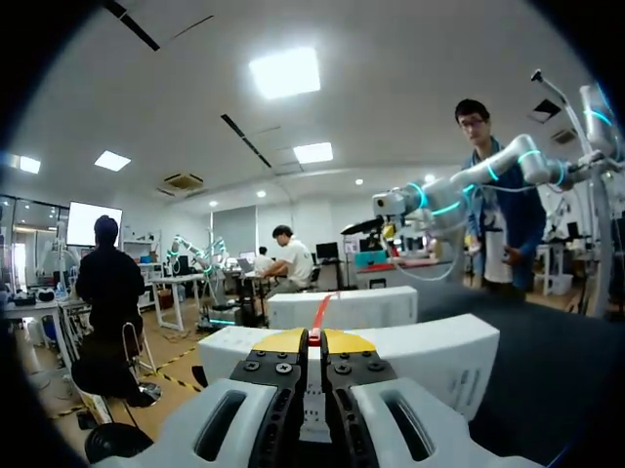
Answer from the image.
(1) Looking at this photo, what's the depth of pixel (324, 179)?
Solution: 435 cm
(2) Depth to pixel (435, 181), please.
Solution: 57 cm
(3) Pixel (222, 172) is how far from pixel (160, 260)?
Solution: 246 cm
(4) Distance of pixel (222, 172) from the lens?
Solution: 345 cm
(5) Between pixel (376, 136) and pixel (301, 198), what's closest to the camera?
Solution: pixel (376, 136)
